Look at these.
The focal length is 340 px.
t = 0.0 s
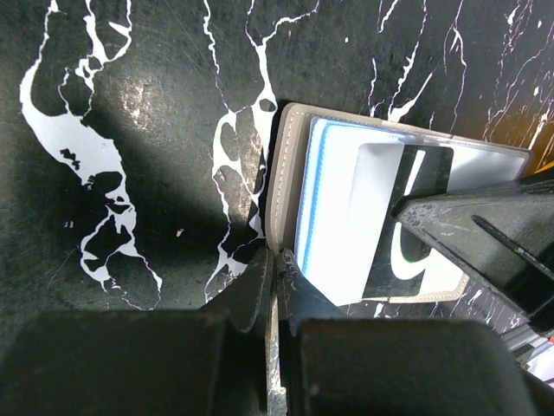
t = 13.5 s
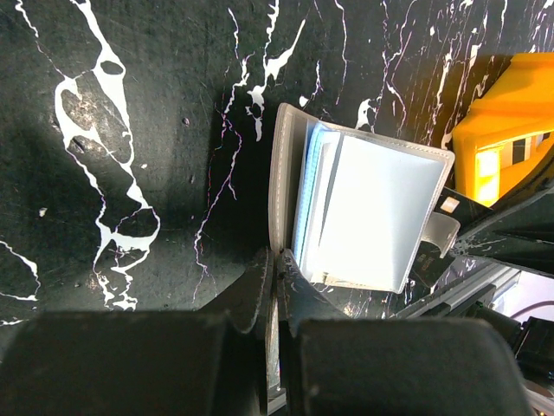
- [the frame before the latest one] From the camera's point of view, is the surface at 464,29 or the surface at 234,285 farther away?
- the surface at 464,29
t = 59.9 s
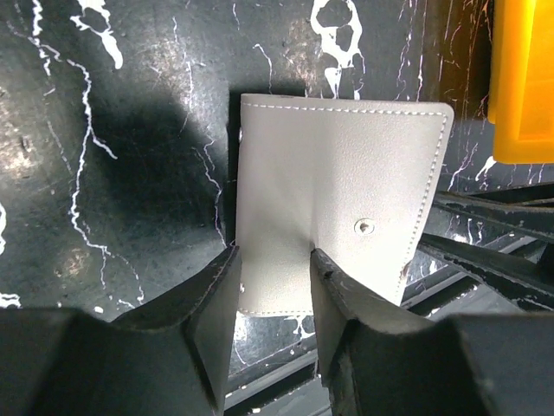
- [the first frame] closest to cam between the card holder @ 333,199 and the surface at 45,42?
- the surface at 45,42
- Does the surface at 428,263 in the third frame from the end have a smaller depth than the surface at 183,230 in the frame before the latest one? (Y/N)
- N
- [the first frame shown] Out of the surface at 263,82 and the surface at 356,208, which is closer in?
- the surface at 263,82
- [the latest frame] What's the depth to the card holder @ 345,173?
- approx. 0.132 metres
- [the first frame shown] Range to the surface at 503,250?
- approx. 0.165 metres
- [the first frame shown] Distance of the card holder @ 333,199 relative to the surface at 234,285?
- approx. 0.070 metres
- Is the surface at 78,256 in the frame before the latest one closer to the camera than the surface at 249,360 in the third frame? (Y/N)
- Y
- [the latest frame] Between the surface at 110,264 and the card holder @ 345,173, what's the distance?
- approx. 0.104 metres
